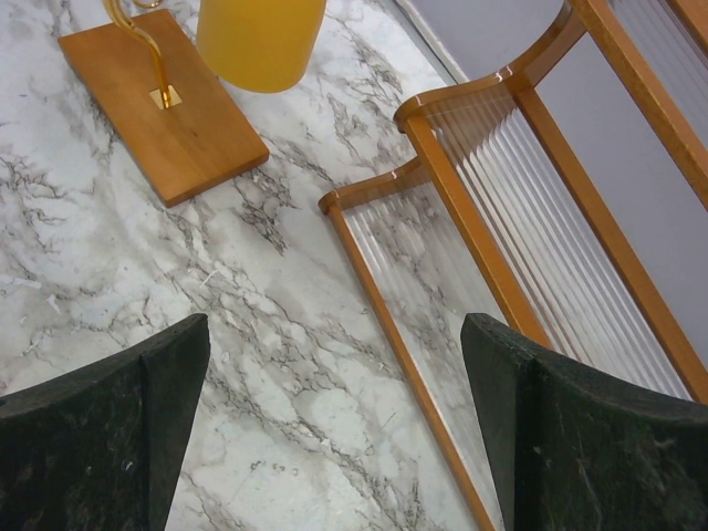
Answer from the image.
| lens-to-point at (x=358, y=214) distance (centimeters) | 49.1 |
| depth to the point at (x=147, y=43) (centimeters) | 38.3 |
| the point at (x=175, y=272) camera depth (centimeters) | 41.8 |
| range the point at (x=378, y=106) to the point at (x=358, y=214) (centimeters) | 15.7 |
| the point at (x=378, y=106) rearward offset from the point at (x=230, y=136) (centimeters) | 9.1 |
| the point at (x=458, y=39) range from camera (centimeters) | 59.8 |
